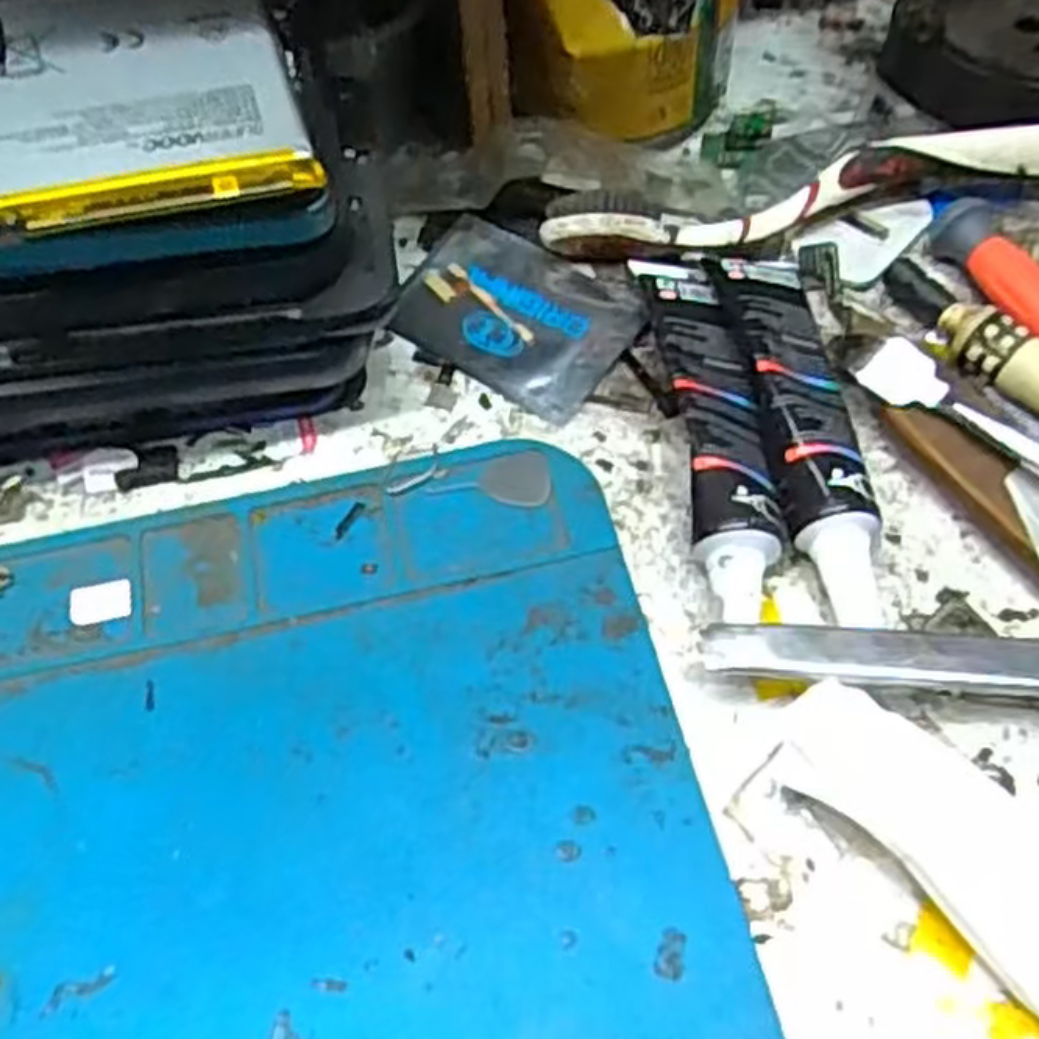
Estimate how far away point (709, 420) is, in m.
0.230
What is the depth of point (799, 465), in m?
0.229
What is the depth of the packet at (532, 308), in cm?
26.9
